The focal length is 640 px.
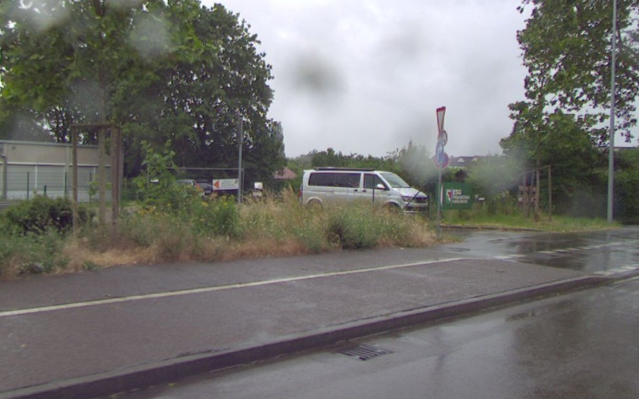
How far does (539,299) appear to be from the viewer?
9457 millimetres

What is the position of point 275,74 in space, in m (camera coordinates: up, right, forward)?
(9.25, -3.50, 49.18)

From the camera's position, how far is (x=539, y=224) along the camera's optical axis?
905 inches

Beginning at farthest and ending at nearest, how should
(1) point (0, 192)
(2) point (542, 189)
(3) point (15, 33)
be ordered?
(1) point (0, 192), (2) point (542, 189), (3) point (15, 33)

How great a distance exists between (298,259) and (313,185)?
16114 mm

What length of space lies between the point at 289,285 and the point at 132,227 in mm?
3491

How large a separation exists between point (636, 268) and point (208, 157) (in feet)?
115

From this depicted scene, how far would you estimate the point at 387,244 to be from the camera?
13440mm

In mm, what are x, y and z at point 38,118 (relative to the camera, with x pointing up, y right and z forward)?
(7320, -26343, 56598)

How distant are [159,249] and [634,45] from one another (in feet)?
95.9

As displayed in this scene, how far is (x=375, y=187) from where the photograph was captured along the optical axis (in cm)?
2450

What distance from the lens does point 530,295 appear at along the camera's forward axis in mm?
9607

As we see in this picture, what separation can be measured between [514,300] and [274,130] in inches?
1603

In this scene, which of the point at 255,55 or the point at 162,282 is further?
the point at 255,55

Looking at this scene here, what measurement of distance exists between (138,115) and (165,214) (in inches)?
1662

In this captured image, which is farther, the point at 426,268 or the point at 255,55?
the point at 255,55

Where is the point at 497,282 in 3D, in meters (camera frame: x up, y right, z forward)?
(-1.16, 2.51, 9.92)

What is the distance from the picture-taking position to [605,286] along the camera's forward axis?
36.3ft

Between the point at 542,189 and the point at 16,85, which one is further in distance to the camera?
the point at 542,189

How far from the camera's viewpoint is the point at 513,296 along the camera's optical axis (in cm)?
929

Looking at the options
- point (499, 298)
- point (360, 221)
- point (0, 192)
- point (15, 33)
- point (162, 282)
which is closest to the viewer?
point (162, 282)

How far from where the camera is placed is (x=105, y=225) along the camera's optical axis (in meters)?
10.2

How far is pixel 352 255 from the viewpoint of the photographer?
38.5 ft
